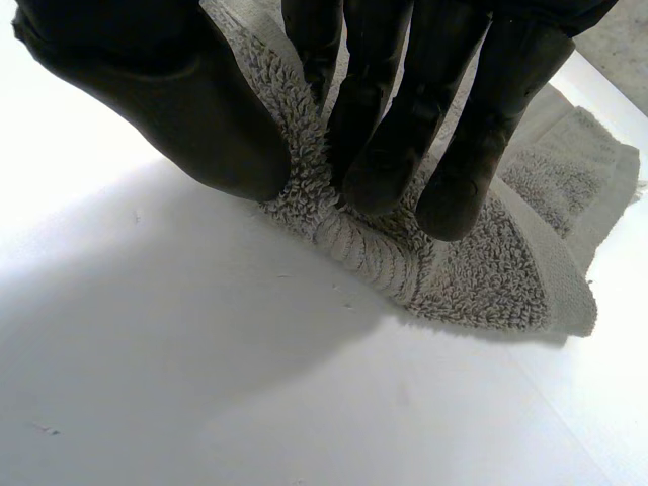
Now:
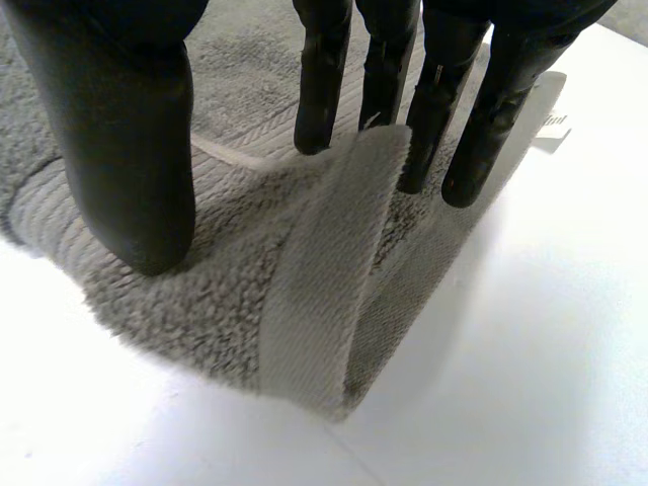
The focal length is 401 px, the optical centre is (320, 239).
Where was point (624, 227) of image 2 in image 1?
out of view
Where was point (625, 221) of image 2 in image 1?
out of view
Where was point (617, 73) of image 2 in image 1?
out of view
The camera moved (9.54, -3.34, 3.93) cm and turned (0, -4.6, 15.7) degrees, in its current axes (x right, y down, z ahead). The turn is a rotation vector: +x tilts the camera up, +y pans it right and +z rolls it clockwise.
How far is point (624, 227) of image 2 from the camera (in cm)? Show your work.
In image 1: out of view, so can't triangulate
Depth ≈ 26.5 cm
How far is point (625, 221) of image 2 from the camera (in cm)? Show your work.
In image 1: out of view, so can't triangulate
Depth ≈ 26.9 cm
